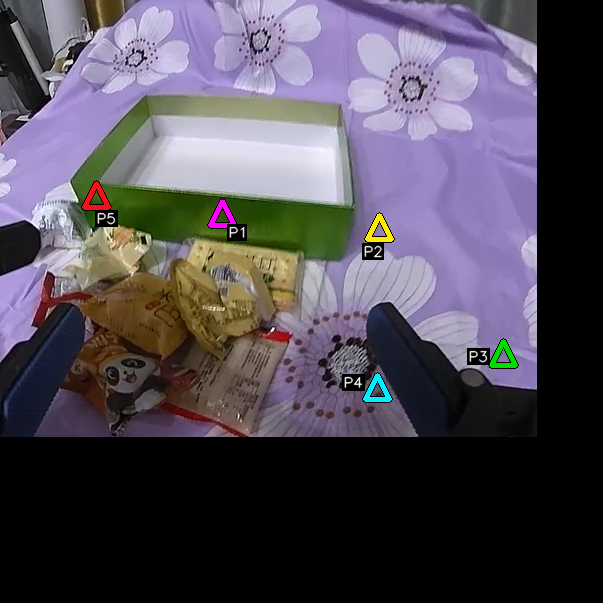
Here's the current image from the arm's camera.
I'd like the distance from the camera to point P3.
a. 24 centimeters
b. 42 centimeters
a
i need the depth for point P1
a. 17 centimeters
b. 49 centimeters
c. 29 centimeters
c
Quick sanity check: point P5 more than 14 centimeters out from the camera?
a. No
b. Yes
b
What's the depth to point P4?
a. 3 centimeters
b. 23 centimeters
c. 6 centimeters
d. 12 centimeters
b
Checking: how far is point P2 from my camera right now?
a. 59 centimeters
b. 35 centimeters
b
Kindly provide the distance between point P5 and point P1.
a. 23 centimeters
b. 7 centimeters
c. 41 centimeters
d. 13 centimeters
d
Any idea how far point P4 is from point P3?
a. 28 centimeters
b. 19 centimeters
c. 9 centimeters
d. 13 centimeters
d
